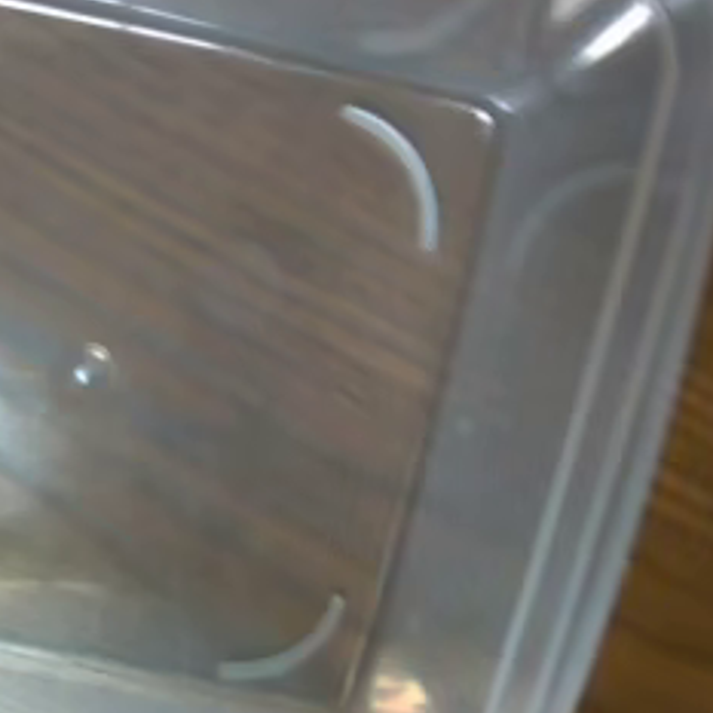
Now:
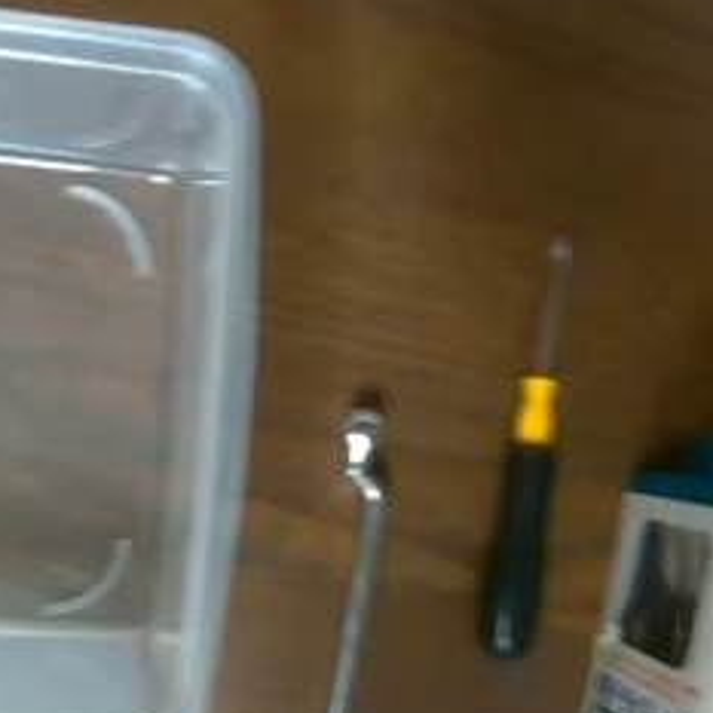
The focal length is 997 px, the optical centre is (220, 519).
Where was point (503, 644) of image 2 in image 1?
out of view
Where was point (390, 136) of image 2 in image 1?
out of view
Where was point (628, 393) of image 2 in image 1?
out of view
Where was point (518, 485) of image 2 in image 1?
out of view
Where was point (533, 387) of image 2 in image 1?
out of view
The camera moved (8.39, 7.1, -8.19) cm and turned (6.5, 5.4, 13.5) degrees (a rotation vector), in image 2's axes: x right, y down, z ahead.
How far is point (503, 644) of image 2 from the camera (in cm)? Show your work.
Same point in image 1: out of view, so can't triangulate
Depth ≈ 35.0 cm
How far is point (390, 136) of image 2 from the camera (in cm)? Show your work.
Same point in image 1: out of view, so can't triangulate
Depth ≈ 34.5 cm
